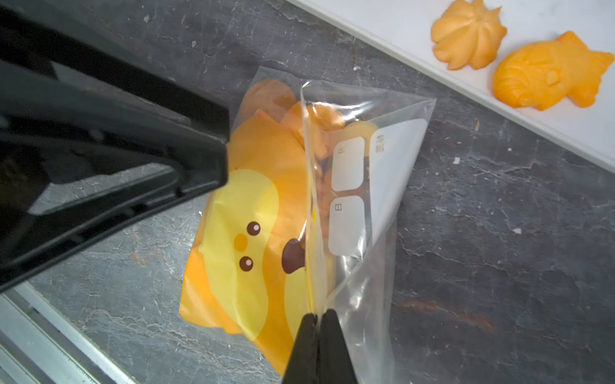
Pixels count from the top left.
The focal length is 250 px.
> Depth reading at the surface at x=114, y=22 in m? Leave out the unit.
0.204
> What's the range from the camera to the surface at x=458, y=204 in m? Leave out the unit.
0.154
> How far is the surface at x=409, y=236 from where the picture was taken in m? Leave out the unit.
0.157
> Estimate depth: the surface at x=460, y=374. (in m) Leave out the unit.
0.147
> The surface at x=454, y=67 — depth in m? Leave out the unit.
0.154
> What distance is there between the surface at x=460, y=374 and the surface at x=499, y=112 in m? Leave out the unit.
0.155
> How far from the camera would you say the surface at x=499, y=112 is in m? Leave out the unit.
0.154
